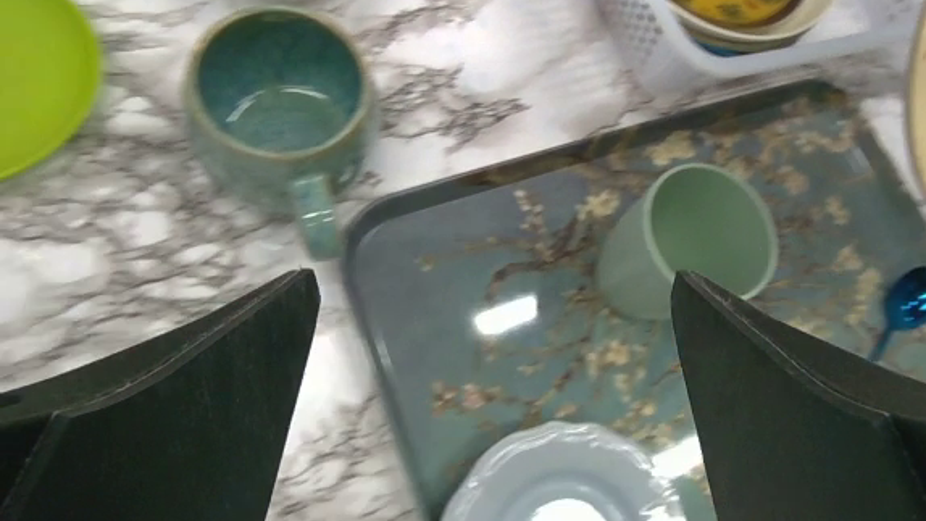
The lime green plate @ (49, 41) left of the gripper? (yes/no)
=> Yes
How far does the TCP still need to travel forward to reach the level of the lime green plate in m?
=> 0.238 m
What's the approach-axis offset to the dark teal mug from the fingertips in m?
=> 0.226 m
